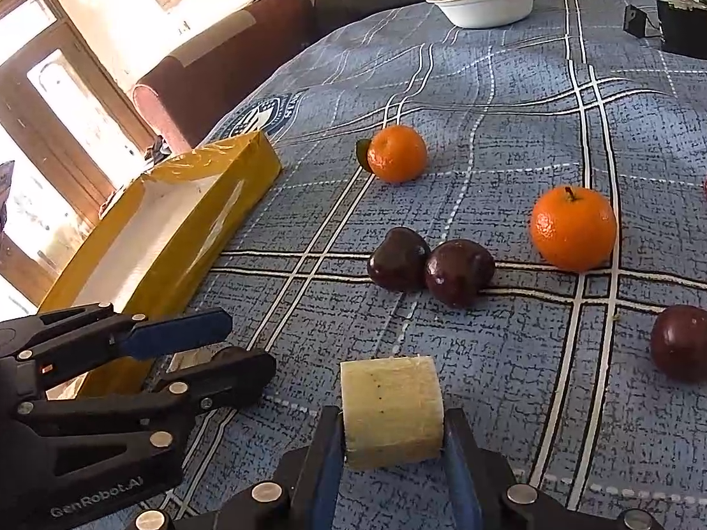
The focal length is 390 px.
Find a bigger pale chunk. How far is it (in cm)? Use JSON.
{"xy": [393, 410], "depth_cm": 11.3}
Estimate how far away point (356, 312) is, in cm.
18.7
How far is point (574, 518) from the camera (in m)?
0.066
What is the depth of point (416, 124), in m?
0.262
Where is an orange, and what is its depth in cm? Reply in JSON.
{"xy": [573, 226], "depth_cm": 13.8}
